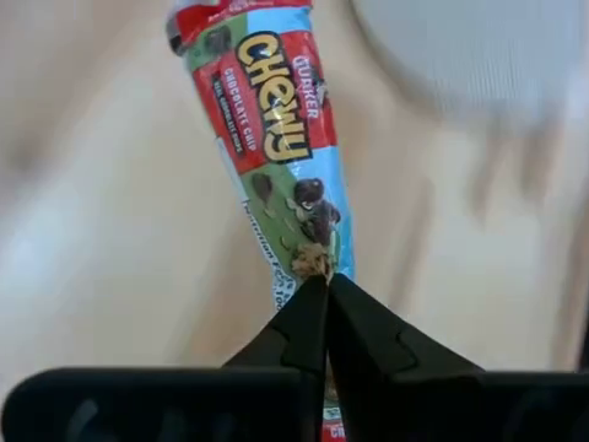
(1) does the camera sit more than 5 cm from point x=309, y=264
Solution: Yes
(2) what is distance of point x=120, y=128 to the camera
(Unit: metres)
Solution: 0.186
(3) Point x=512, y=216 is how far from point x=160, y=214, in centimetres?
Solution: 21.3
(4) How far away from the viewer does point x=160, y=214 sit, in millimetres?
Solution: 186
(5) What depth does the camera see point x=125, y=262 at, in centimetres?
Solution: 17.8
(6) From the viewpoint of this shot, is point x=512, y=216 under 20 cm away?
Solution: No
